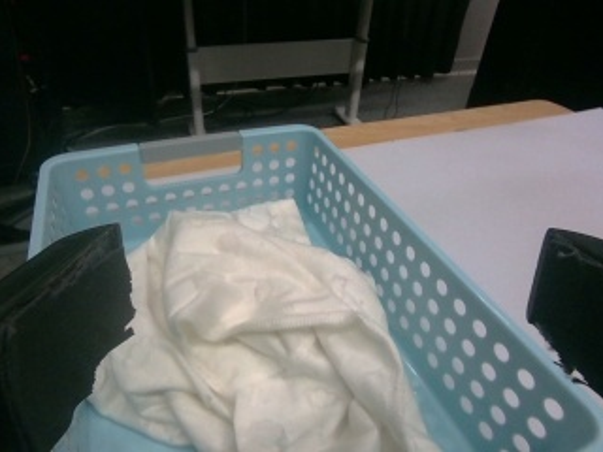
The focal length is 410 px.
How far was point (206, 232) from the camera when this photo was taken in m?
0.266

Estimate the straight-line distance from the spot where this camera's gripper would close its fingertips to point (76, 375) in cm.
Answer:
6.7

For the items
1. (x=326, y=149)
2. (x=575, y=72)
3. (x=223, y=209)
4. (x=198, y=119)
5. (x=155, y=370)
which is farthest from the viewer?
(x=198, y=119)

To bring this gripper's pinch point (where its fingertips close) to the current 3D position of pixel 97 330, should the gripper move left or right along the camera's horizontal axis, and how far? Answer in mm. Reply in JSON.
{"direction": "left", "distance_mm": 43}

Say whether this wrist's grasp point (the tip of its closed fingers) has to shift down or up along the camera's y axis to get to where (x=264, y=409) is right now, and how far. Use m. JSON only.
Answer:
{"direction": "down", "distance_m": 0.089}

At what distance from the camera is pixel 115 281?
3.12 inches

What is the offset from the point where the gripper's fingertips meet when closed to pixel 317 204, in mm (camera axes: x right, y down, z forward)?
(7, -27, 247)

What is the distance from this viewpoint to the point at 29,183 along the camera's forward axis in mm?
1428

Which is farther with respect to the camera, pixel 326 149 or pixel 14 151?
pixel 14 151

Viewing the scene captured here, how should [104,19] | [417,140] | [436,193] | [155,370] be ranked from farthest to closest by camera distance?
1. [104,19]
2. [417,140]
3. [436,193]
4. [155,370]

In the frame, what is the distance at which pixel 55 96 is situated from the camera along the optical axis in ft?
5.404

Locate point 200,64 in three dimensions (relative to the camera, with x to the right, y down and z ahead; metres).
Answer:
(-0.423, -0.675, 1.700)

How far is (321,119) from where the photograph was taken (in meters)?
2.034

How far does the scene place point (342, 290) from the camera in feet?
0.835

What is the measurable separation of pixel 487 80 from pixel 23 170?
5.607ft

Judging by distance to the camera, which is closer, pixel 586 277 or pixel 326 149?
pixel 586 277

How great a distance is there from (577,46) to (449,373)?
1302 mm

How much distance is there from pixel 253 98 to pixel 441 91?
3.620ft

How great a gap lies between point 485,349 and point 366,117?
1963mm

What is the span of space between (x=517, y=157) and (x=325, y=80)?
1.965 m

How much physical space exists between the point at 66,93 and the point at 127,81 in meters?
0.297

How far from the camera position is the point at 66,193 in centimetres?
29.7

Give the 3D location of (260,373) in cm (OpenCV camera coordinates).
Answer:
(-2.3, 8.3, 22.9)

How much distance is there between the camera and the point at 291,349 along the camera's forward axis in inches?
8.75

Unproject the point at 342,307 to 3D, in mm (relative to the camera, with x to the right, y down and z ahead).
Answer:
(23, 46, 232)

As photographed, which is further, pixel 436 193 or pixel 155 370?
pixel 436 193

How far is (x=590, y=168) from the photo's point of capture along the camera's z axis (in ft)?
1.640
